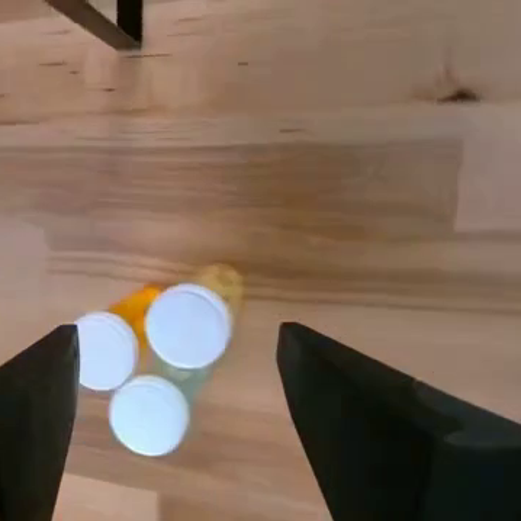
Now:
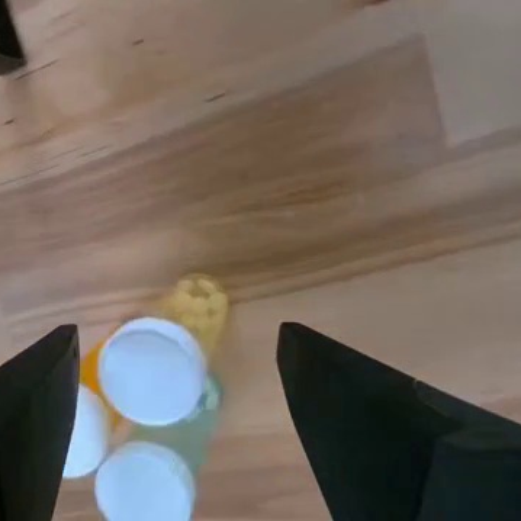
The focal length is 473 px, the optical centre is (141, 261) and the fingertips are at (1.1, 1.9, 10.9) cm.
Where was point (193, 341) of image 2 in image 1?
[226, 312]
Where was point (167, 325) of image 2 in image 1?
[211, 294]
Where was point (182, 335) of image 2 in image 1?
[220, 305]
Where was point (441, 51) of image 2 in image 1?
[474, 157]
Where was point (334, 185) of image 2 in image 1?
[356, 229]
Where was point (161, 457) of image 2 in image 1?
[171, 395]
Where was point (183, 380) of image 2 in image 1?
[211, 339]
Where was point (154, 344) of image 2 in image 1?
[199, 305]
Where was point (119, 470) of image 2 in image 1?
[135, 395]
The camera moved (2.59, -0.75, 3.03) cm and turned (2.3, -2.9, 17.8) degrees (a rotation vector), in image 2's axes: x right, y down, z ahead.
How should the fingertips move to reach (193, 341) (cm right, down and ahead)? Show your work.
In image 1: (226, 312)
Lens distortion: small
Corrected for the turn = (226, 312) rotated by (-2.3, 2.9, -17.8) degrees = (266, 299)
Shift in x = 266 - 193 = 73 px
Pixels from centre = 266 - 141 = 125 px
Depth = (focal length * move right - pixels from centre * move ahead) / shift = (473 * 2.59 - 125 * 3.03) / 73 = (1225.07 - 378.75) / 73 = 846.32 / 73 = 11.6 cm
Right of the camera = (x - centre x) * depth / focal length = (193 - 141) * 11.6 / 473 = 1.3 cm
Down from the camera = (y - centre y) * depth / focal length = (341 - 261) * 11.6 / 473 = 2.0 cm
From the fingertips = (right, down, depth) - fingertips = (1.3, 2.0, 11.6) - (1.1, 1.9, 10.9) = (0.2, 0.1, 0.7) cm
Is that point where the fingertips would close? maybe
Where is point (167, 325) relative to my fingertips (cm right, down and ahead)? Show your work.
In image 1: (211, 294)
Lens distortion: small
Corrected for the turn = (211, 294) rotated by (-2.3, 2.9, -17.8) degrees = (245, 286)
Shift in x = 245 - 167 = 78 px
Pixels from centre = 245 - 141 = 104 px
Depth = (focal length * move right - pixels from centre * move ahead) / shift = (473 * 2.59 - 104 * 3.03) / 78 = (1225.07 - 315.12) / 78 = 909.95 / 78 = 11.7 cm
Right of the camera = (x - centre x) * depth / focal length = (167 - 141) * 11.7 / 473 = 0.6 cm
Down from the camera = (y - centre y) * depth / focal length = (325 - 261) * 11.7 / 473 = 1.6 cm
From the fingertips = (right, down, depth) - fingertips = (0.6, 1.6, 11.7) - (1.1, 1.9, 10.9) = (-0.5, -0.3, 0.8) cm
Is that point where the fingertips would close? maybe
